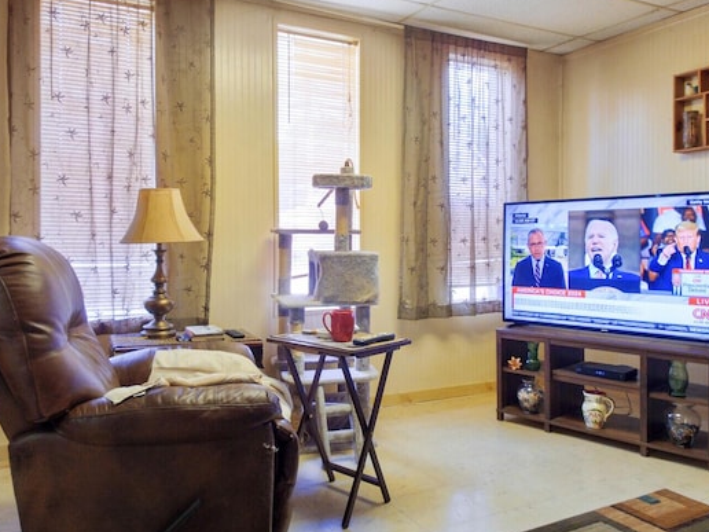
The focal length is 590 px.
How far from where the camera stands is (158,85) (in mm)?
3126

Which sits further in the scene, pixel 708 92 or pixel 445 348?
pixel 445 348

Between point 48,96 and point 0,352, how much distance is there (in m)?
1.78

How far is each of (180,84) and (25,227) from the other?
3.53 feet

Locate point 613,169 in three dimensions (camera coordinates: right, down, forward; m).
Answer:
(1.81, -0.67, 4.14)

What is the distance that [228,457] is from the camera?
180cm

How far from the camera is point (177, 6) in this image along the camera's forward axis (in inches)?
125

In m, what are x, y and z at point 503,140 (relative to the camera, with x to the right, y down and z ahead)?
(1.06, -0.89, 4.21)

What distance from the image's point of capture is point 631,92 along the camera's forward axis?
4001mm

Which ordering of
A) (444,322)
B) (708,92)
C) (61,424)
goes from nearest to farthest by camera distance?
(61,424)
(708,92)
(444,322)

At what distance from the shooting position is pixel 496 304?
424cm

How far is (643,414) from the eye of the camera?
9.99 ft

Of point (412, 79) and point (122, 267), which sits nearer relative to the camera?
point (122, 267)

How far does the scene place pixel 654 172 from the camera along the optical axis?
3872 millimetres

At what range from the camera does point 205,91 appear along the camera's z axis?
3253mm

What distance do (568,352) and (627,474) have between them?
859 millimetres

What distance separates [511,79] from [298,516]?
3309mm

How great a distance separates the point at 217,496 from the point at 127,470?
0.91 feet

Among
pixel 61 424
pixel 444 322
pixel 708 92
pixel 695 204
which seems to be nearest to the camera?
pixel 61 424

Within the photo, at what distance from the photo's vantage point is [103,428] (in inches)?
66.3

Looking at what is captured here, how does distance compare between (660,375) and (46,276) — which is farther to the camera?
(660,375)

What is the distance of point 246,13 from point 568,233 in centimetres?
224

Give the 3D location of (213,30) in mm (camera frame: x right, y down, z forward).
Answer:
(-785, -1310, 3281)
